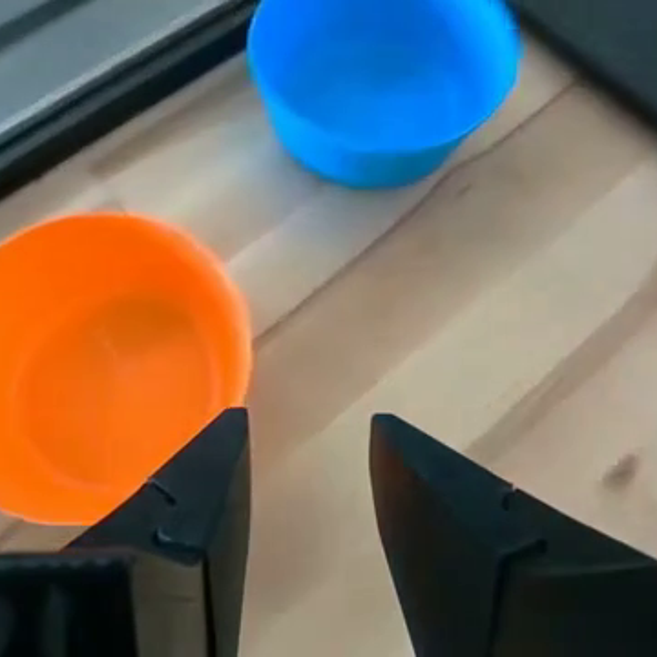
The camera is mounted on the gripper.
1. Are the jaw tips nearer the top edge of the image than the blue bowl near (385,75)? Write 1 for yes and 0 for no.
0.
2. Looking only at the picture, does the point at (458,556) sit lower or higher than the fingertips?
Lower.
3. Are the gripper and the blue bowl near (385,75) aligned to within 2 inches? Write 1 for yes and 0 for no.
0
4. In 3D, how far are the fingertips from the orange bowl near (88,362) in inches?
6.8 inches.
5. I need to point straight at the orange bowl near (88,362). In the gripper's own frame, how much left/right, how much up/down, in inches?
Left 3.4 inches, then down 1.8 inches.
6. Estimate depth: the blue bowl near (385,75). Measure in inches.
12.4 inches.
